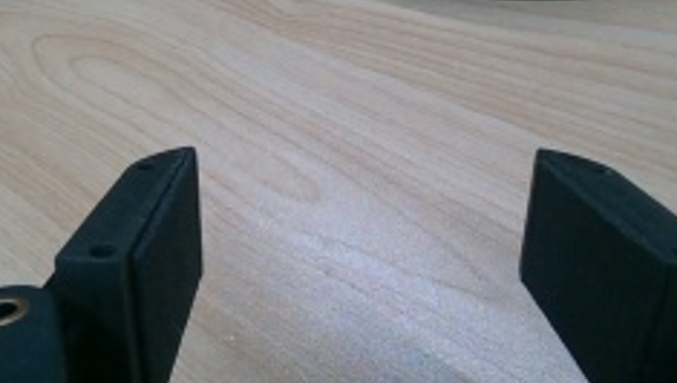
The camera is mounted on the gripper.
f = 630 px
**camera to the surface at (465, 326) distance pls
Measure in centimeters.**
Around 13.0 cm

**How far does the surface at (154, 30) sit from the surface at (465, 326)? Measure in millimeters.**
Around 143 mm

